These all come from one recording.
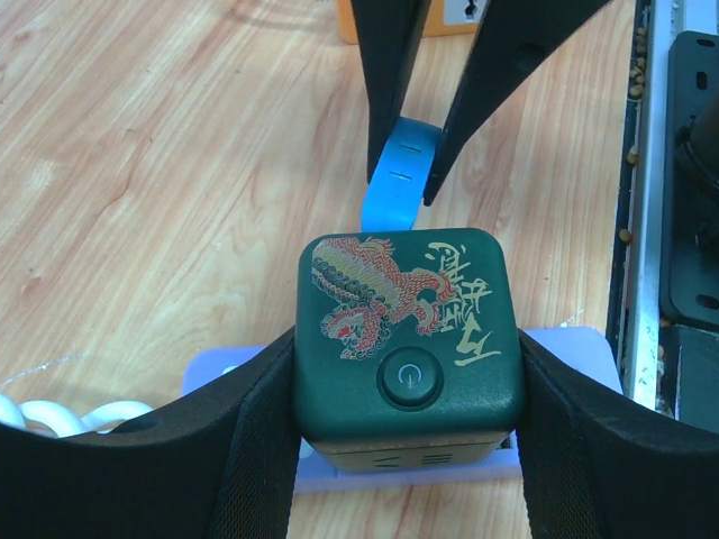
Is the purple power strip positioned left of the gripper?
no

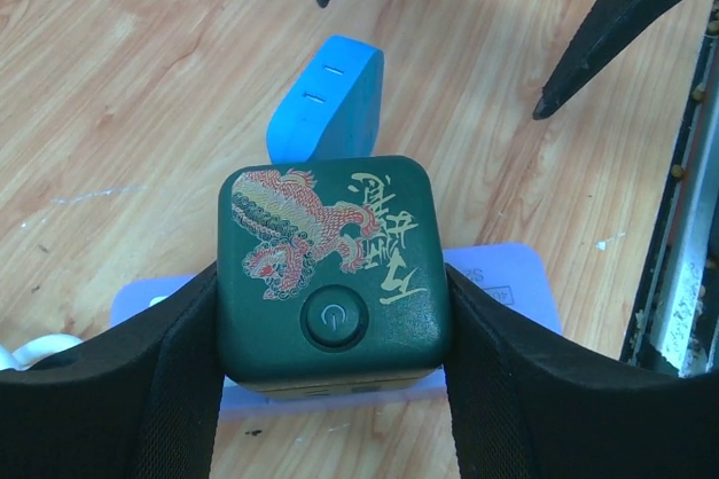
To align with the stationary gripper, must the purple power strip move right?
no

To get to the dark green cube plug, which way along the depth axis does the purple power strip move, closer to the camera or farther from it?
closer

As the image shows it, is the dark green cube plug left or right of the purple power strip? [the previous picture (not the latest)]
left

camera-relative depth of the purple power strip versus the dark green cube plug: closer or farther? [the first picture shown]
farther

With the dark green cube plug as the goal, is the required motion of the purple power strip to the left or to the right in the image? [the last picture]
left

